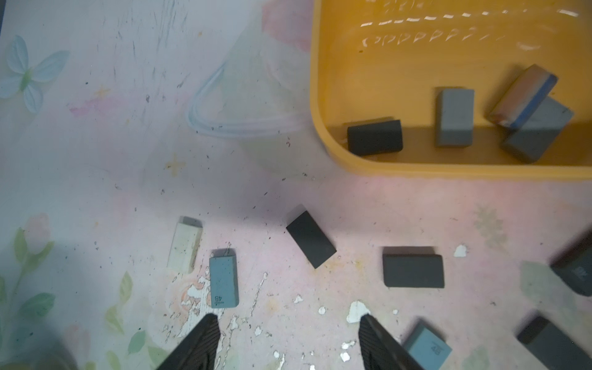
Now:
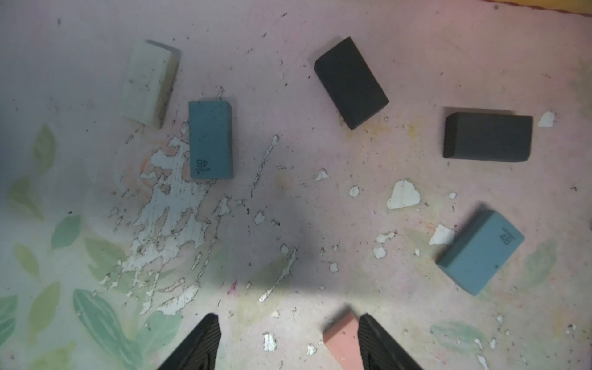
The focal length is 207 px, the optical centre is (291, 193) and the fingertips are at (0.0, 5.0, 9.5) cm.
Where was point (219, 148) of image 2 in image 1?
[228, 288]
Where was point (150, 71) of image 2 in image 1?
[186, 242]
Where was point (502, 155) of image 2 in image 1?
[423, 285]
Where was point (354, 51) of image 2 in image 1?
[310, 219]
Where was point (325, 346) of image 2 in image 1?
out of view
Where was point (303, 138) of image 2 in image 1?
[283, 273]
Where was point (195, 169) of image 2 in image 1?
[214, 302]
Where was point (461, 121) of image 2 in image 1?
[389, 261]
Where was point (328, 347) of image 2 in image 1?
out of view
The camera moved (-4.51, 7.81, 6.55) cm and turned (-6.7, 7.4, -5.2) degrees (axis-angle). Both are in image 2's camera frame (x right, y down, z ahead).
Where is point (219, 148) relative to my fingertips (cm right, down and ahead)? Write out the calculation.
Match in image 1: (228, 288)
Lens distortion: small, but non-square pixels can throw off triangulation
Depth ≈ 12.5 cm
Right of the camera = (x - centre x) * depth / focal length = (219 - 291) * 12.5 / 207 = -4.3 cm
Down from the camera = (y - centre y) * depth / focal length = (148 - 193) * 12.5 / 207 = -2.7 cm
Offset = (right, down, depth) - fingertips = (-4.3, -2.7, 12.5) - (0.0, 5.0, 9.5) = (-4.3, -7.7, 3.0) cm
Would closing now pinch that exact spot? no
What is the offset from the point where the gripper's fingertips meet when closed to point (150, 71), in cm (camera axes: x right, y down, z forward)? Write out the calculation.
Match in image 1: (186, 242)
Lens distortion: small, but non-square pixels can throw off triangulation
Depth ≈ 12.5 cm
Right of the camera ≈ -8.5 cm
Down from the camera ≈ -6.9 cm
Offset = (right, down, depth) - fingertips = (-8.5, -6.9, 12.5) - (0.0, 5.0, 9.5) = (-8.5, -11.9, 3.0) cm
Would closing now pinch that exact spot? no
